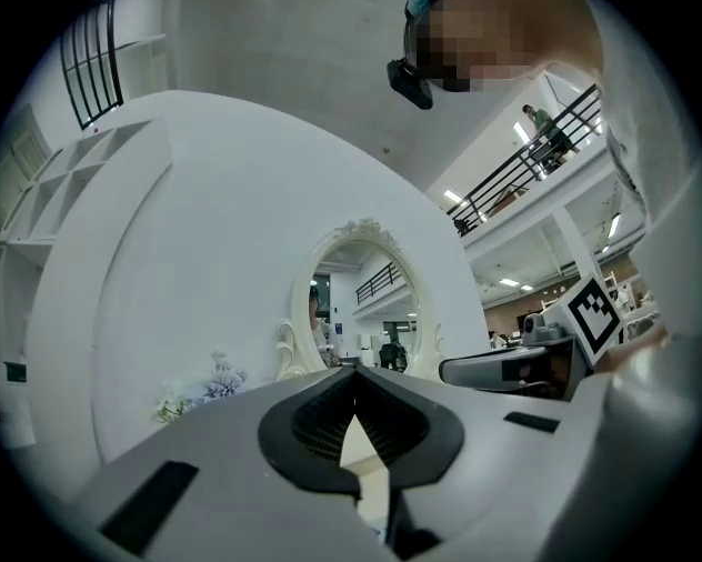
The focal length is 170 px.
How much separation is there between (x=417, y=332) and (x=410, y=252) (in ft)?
1.223

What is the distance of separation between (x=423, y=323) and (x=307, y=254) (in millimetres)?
525

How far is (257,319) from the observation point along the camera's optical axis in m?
0.432

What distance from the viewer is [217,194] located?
20.44 inches

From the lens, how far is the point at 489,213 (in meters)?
2.522

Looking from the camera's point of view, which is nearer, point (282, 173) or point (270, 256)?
point (270, 256)

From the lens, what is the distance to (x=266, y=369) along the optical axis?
38.9 centimetres

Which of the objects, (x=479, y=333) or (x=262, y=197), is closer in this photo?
(x=262, y=197)

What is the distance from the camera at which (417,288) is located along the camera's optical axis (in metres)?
0.691

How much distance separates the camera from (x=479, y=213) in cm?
270.1

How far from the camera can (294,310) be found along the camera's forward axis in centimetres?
46.0

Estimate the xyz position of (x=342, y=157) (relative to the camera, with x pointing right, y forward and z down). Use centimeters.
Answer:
(-5.4, 93.2, -79.6)

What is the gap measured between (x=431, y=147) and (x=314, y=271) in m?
4.588

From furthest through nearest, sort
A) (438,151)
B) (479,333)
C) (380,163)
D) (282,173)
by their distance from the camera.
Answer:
(438,151) → (380,163) → (479,333) → (282,173)

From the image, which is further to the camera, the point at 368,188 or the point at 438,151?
the point at 438,151

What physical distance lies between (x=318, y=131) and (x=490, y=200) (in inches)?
132.95

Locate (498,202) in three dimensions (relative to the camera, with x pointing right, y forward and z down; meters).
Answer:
(2.739, 2.355, -1.474)

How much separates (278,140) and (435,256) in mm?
1156

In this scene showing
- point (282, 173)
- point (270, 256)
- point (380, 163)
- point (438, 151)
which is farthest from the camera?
point (438, 151)

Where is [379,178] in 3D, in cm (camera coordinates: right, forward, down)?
(18.5, 99.0, -67.5)

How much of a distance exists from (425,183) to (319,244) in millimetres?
4684

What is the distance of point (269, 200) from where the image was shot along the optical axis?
59.9 centimetres

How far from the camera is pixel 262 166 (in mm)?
660
